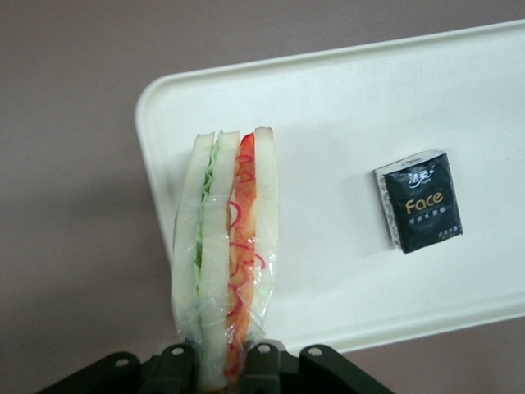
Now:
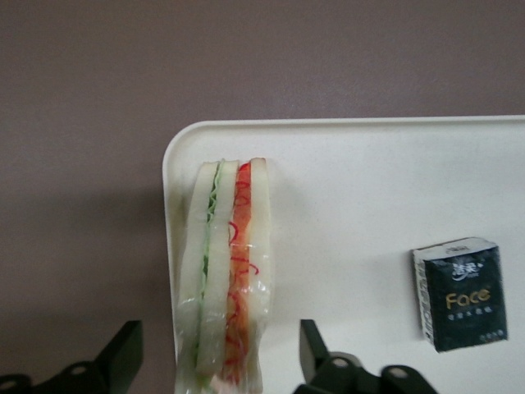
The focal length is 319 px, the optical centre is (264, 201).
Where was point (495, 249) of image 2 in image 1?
[444, 155]
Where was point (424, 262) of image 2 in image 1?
[384, 176]
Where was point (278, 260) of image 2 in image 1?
hidden
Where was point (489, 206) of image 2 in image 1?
[436, 120]
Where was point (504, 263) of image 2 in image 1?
[452, 167]
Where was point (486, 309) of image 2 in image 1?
[441, 209]
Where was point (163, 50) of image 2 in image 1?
[116, 11]
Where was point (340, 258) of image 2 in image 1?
[312, 186]
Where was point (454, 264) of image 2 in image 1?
[409, 174]
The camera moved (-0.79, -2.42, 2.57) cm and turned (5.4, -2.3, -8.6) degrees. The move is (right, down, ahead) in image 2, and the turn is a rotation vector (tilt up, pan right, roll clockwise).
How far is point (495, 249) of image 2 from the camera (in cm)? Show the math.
Match in image 1: (444, 155)
Lens distortion: small
Without the rotation = (444, 155) rotated by (-5.4, 2.3, 8.6) degrees = (463, 213)
Parallax in y = 213 - 249 = -36 px
Pixels from centre = 213 - 201 = 12 px
Depth = (focal length * move down - pixels from centre * move ahead) / parallax = (319 * (-2.42) - 12 * 2.57) / (-36) = (-771.98 - 30.84) / (-36) = -802.82 / (-36) = 22.3 cm
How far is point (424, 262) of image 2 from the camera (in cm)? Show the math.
Match in image 1: (384, 176)
Lens distortion: small
Without the rotation = (384, 176) rotated by (-5.4, 2.3, 8.6) degrees = (399, 225)
Parallax in y = 225 - 262 = -37 px
Pixels from centre = 225 - 201 = 24 px
Depth = (focal length * move down - pixels from centre * move ahead) / parallax = (319 * (-2.42) - 24 * 2.57) / (-37) = (-771.98 - 61.68) / (-37) = -833.66 / (-37) = 22.5 cm
